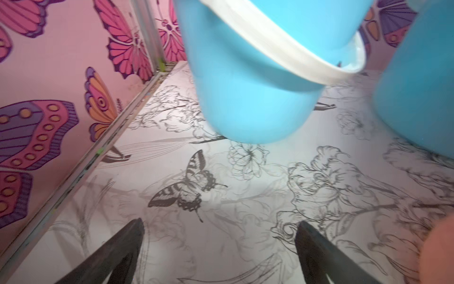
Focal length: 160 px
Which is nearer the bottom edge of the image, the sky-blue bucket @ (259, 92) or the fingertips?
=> the fingertips
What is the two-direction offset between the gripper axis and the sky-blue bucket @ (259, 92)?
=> right by 3.6 cm, up by 5.9 cm
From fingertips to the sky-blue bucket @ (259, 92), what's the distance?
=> 10.7 cm
